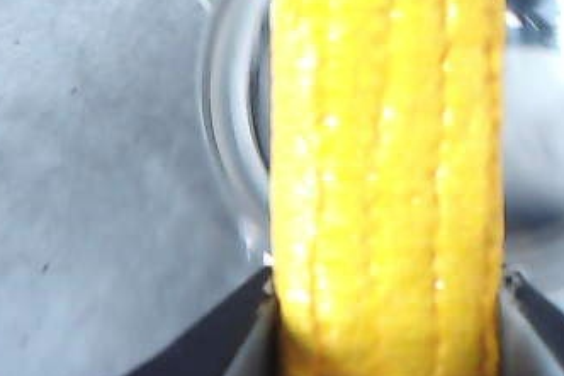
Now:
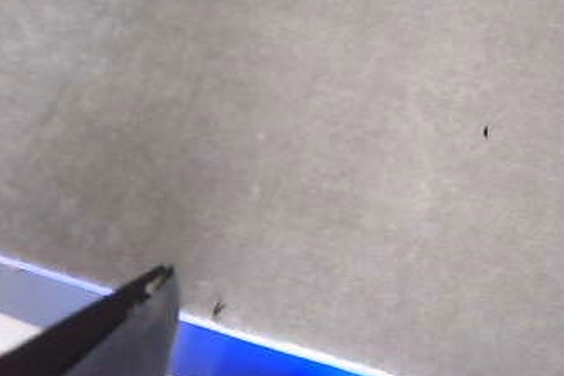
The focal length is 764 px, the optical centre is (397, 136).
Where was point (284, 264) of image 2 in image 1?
out of view
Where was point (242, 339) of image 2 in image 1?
out of view
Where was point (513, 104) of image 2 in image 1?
out of view
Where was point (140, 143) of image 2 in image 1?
out of view
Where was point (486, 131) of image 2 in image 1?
out of view
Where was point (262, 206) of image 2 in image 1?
out of view
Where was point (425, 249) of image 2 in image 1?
out of view
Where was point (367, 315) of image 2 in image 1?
out of view
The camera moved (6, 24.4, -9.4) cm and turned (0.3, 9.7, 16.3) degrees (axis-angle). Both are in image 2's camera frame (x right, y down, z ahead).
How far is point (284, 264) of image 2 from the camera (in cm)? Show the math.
Match in image 1: out of view, so can't triangulate
Estimated depth ~ 38.6 cm
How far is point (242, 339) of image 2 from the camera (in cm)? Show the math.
Match in image 1: out of view, so can't triangulate
Estimated depth ~ 37.8 cm
